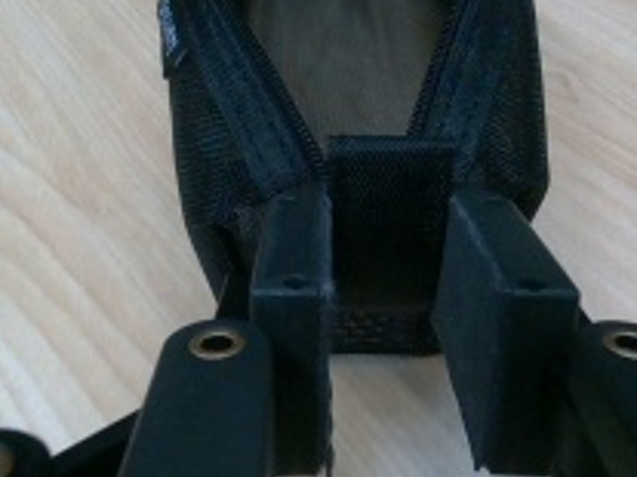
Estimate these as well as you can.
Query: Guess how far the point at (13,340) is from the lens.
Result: Approx. 16.9 centimeters
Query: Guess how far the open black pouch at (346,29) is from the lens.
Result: Approx. 23.1 centimeters
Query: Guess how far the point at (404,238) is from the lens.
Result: Approx. 9.9 centimeters
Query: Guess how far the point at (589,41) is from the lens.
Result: Approx. 23.8 centimeters
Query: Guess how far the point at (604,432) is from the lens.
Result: Approx. 6.5 centimeters
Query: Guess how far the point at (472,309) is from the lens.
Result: Approx. 8.5 centimeters
